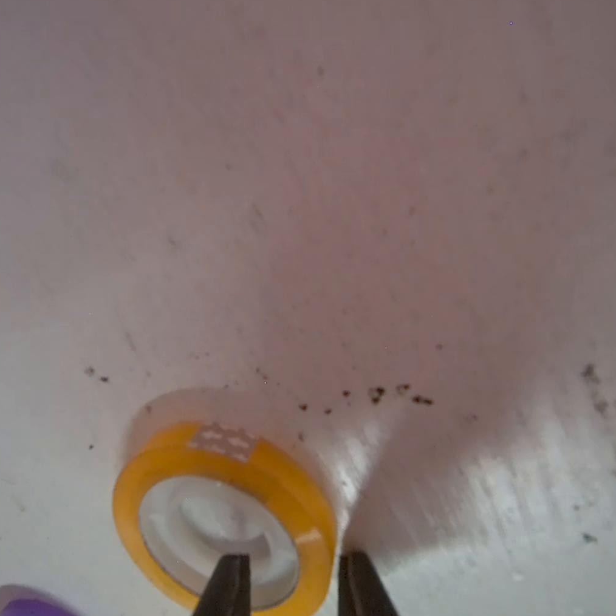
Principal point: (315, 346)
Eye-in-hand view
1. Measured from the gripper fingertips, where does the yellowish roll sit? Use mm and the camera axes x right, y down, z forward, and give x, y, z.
(-21, -20, -4)
